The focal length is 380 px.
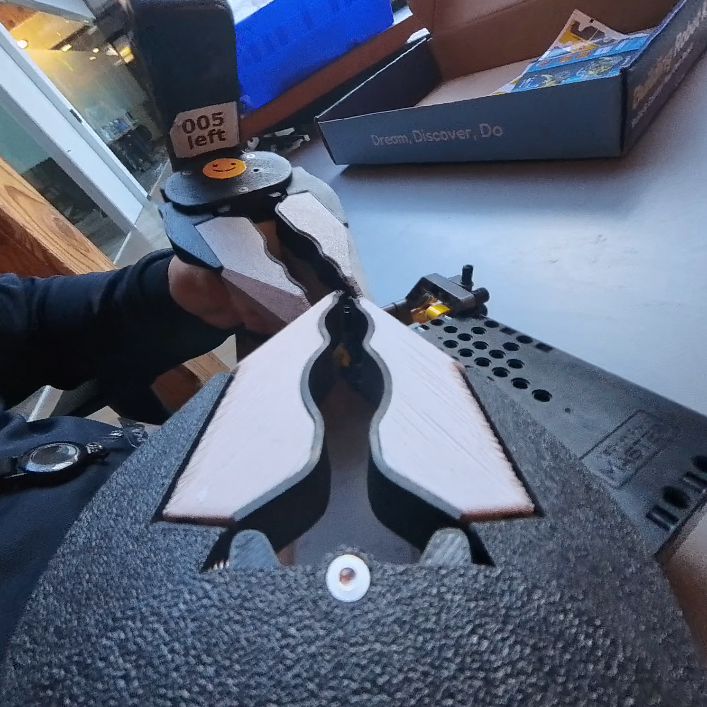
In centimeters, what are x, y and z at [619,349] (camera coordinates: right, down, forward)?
(12.3, -0.3, 17.7)

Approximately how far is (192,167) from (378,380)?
203 millimetres

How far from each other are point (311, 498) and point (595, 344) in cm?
17.0

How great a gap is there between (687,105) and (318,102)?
52.6 centimetres

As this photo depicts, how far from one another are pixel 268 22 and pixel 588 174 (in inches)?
20.46

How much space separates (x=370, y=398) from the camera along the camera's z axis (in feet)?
0.355

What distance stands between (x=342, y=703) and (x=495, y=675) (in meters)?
0.017

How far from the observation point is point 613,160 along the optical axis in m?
0.263

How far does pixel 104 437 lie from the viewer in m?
0.257

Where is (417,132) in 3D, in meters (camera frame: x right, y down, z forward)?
(0.060, -0.211, 0.351)

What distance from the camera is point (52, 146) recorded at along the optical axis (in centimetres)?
353.4

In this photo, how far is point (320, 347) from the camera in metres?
0.103

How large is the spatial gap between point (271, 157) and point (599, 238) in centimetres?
20.5

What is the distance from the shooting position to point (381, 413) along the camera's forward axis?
0.085 metres

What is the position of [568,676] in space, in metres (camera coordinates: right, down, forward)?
(0.024, 0.036, 0.045)

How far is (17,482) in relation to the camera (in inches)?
8.24

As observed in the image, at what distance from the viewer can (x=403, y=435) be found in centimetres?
7.9

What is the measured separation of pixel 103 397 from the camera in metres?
0.400
